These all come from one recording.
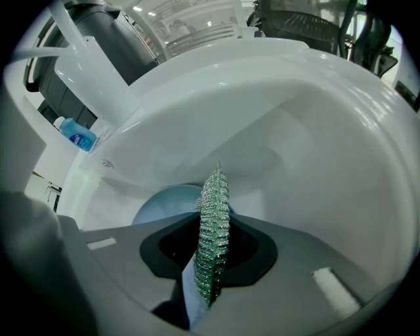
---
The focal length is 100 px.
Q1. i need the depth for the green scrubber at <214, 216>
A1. 7.8 centimetres, roughly.

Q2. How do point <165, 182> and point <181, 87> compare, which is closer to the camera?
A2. Pretty sure it's point <181, 87>.

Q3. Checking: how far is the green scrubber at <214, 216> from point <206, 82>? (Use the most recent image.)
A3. I'd say 10.7 centimetres.

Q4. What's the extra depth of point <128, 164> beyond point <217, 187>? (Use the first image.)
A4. It's 3.8 centimetres deeper.

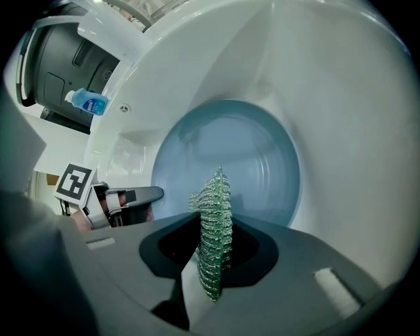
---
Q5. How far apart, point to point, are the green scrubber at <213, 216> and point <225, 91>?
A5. About 17.5 centimetres.

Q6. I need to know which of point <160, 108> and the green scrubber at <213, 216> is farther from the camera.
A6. It would be point <160, 108>.

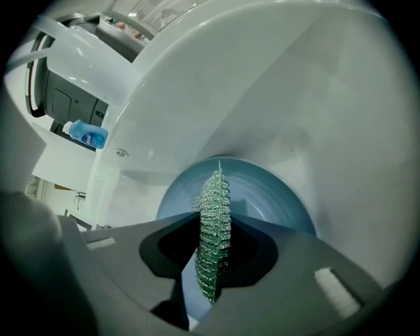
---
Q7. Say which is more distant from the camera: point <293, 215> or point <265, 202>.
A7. Point <265, 202> sits farther back.

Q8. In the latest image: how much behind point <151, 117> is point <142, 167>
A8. That's about 9.8 centimetres.

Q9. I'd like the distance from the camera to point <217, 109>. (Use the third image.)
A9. Estimated at 7.6 centimetres.

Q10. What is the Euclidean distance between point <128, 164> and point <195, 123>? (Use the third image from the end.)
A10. Looks like 13.3 centimetres.

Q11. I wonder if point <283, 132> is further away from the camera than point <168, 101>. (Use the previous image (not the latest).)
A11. no

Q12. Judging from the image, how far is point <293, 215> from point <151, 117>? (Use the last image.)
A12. That's roughly 16.9 centimetres.

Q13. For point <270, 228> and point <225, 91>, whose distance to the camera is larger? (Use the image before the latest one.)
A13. My answer is point <225, 91>.

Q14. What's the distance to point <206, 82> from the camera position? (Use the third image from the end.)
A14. 6.0 centimetres.

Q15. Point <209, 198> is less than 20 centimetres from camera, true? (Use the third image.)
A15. yes

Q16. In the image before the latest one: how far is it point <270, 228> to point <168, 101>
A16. Around 22.0 centimetres, point to point.

